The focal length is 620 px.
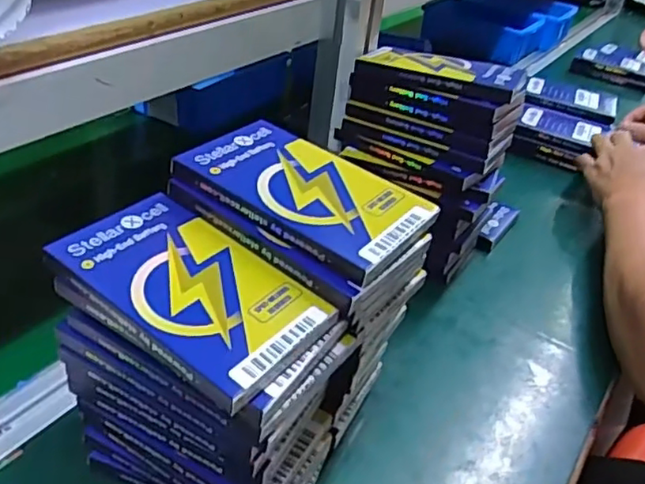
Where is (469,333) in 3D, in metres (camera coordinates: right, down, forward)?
(0.125, 0.078, 0.531)

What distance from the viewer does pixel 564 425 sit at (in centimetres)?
45.6

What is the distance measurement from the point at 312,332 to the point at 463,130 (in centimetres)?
27.2

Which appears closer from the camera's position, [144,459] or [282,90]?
[144,459]

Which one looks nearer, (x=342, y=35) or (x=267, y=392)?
(x=267, y=392)

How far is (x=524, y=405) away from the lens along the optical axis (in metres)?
0.471

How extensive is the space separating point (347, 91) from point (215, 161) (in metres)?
0.240

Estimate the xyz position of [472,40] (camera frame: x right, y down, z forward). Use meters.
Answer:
(0.269, -0.362, 1.123)

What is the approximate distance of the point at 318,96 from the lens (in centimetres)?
58.4

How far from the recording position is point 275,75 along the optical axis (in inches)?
33.47

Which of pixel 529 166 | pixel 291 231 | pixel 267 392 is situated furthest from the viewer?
pixel 529 166

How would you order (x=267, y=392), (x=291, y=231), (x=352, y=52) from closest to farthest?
(x=267, y=392) → (x=291, y=231) → (x=352, y=52)

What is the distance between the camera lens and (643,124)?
78.6 centimetres

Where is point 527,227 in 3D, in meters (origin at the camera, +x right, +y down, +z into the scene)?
(0.223, -0.016, 0.681)

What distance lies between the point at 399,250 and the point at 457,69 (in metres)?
0.253

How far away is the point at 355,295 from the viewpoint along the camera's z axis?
309 mm

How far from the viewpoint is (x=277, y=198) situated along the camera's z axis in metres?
0.338

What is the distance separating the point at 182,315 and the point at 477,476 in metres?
0.239

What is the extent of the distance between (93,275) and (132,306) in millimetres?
29

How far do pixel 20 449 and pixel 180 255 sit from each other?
188mm

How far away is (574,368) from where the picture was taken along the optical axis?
50.7cm

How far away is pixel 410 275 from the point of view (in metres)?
0.371

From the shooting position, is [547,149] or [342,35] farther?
[547,149]
